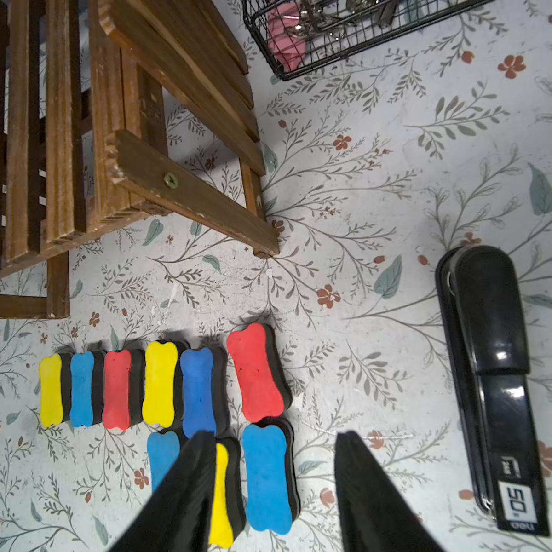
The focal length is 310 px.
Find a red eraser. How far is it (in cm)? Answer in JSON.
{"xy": [265, 389], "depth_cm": 25.1}
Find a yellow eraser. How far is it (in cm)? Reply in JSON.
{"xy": [161, 407], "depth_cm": 29.1}
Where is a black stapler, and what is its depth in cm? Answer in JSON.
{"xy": [480, 301], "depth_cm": 16.6}
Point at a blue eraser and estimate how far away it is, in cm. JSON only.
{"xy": [87, 363], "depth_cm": 34.0}
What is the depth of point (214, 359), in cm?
27.6
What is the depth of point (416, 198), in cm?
24.7
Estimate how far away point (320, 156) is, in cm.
28.5
